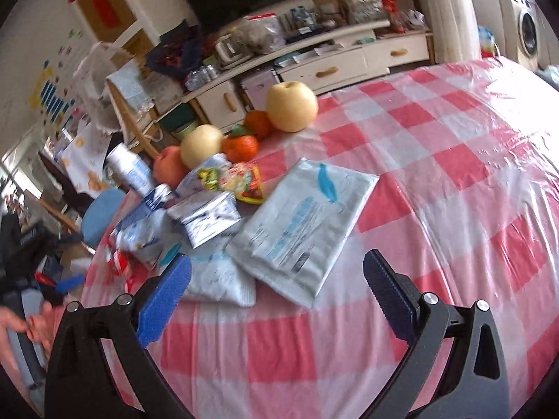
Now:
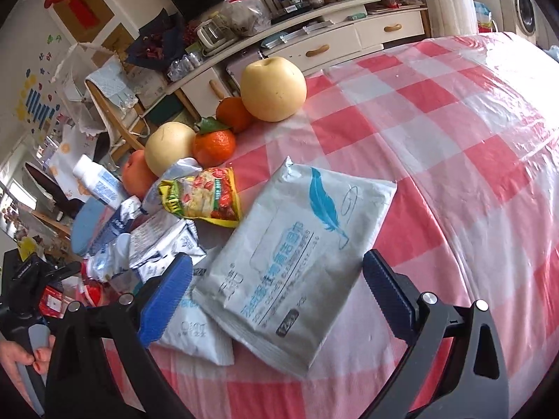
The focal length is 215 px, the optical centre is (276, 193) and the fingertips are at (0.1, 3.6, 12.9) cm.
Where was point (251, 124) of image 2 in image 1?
[270, 133]
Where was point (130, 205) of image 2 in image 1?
[163, 190]
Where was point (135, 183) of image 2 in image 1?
[168, 173]
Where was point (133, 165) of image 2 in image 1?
[167, 158]
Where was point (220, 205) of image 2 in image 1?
[250, 187]
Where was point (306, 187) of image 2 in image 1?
[315, 174]
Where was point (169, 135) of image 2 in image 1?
[206, 134]
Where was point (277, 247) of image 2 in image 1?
[294, 212]
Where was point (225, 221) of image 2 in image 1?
[253, 200]
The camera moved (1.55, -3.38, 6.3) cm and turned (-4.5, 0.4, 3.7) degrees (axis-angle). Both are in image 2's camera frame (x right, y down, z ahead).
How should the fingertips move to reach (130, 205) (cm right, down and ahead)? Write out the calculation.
Match in image 1: (163, 190)
Lens distortion: too large to triangulate
Depth ≈ 23.8 cm
Right of the camera ≈ -19.6 cm
Down from the camera ≈ 1.7 cm
From the fingertips = (right, down, depth) - fingertips = (-19.6, 1.7, 23.8) - (0.1, 3.6, 12.9) = (-19.7, -1.9, 10.9) cm
Would the fingertips close on that exact spot? no
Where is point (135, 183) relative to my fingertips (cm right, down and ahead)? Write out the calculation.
Match in image 1: (168, 173)
Lens distortion: too large to triangulate
Depth ≈ 26.9 cm
Right of the camera ≈ -20.9 cm
Down from the camera ≈ -1.4 cm
From the fingertips = (right, down, depth) - fingertips = (-20.9, -1.4, 26.9) - (0.1, 3.6, 12.9) = (-21.0, -5.0, 14.0) cm
Would the fingertips close on that exact spot? no
